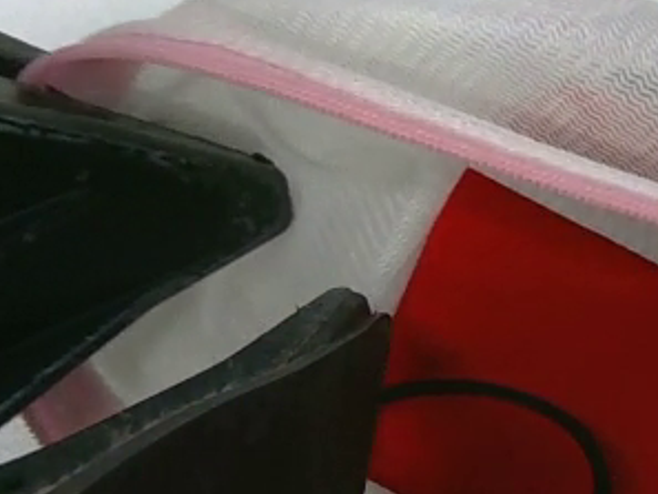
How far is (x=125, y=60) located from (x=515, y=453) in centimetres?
9.8

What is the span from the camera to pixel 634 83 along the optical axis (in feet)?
0.412

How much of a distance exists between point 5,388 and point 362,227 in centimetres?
6.2

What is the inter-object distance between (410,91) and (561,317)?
0.055 metres

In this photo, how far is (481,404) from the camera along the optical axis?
0.182m

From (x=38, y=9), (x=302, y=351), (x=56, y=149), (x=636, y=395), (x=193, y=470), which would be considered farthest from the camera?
(x=38, y=9)

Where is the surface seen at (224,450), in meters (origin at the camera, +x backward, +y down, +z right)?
(-0.093, 0.018, -0.009)

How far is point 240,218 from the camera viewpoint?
6.46 inches

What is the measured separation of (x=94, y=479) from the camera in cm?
8.4

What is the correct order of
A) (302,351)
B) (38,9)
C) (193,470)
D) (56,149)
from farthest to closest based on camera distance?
1. (38,9)
2. (56,149)
3. (302,351)
4. (193,470)

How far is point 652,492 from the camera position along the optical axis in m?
0.174

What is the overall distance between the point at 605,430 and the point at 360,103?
0.082 metres

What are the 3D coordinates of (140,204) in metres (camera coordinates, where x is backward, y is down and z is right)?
(-0.153, -0.006, -0.027)

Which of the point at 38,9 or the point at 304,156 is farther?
the point at 38,9

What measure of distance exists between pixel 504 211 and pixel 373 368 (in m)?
0.036

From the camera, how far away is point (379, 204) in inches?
6.83

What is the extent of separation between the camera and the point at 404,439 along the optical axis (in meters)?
0.192

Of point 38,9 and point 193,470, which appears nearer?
point 193,470

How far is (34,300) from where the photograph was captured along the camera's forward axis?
151 millimetres

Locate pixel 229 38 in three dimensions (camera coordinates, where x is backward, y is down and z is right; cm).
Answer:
(-14.0, -2.9, -1.3)

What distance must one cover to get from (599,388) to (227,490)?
3.88 inches

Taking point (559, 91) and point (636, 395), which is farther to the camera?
point (636, 395)

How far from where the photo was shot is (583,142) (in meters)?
0.129
